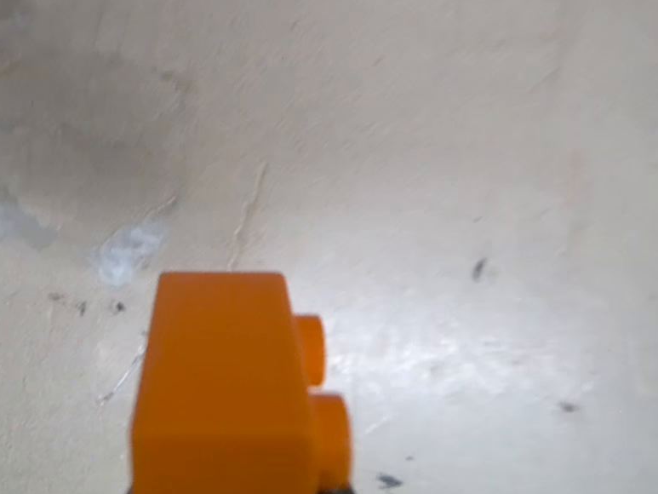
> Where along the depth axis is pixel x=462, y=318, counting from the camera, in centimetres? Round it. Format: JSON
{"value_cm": 17}
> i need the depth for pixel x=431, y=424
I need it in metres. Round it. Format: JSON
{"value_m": 0.18}
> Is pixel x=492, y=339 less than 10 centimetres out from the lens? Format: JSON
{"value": false}
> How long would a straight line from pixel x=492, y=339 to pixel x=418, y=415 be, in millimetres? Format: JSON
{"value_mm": 29}
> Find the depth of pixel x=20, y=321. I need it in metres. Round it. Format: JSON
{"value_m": 0.15}
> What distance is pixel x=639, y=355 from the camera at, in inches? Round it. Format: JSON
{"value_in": 7}
